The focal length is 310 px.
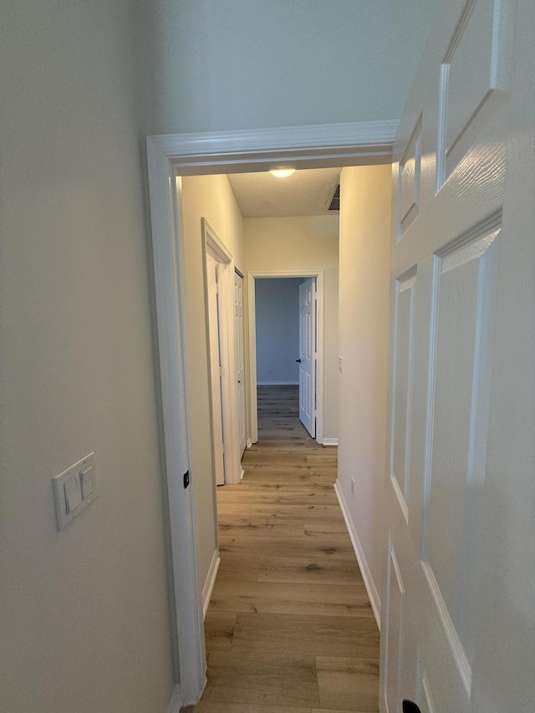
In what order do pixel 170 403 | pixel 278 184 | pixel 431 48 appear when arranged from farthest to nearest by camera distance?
1. pixel 278 184
2. pixel 170 403
3. pixel 431 48

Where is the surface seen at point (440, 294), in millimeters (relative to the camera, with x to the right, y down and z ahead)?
(312, -112, 566)

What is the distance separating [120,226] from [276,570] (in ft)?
6.71

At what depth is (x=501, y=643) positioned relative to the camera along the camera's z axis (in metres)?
0.32

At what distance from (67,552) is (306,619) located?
4.82 ft

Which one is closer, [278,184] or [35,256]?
[35,256]

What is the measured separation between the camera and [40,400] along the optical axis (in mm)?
608

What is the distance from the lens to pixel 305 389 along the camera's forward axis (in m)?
4.50

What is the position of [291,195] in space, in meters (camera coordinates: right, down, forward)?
(0.23, -1.53, 2.97)

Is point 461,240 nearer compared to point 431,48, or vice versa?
point 461,240

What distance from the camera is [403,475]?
31.8 inches

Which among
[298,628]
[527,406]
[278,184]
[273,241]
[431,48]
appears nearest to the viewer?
[527,406]

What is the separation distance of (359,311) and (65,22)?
1.73m

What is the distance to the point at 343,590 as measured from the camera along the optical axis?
5.86ft

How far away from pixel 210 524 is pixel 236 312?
6.47ft

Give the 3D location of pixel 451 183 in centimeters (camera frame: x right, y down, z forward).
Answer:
(29, -27, 49)

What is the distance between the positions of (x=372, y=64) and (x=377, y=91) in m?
0.08

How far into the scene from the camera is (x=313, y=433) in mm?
4105

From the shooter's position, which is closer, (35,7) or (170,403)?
(35,7)

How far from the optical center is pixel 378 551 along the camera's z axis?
1581 millimetres

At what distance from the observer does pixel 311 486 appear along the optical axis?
2932 mm

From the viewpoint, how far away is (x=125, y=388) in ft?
3.06

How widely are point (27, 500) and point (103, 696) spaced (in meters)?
0.62
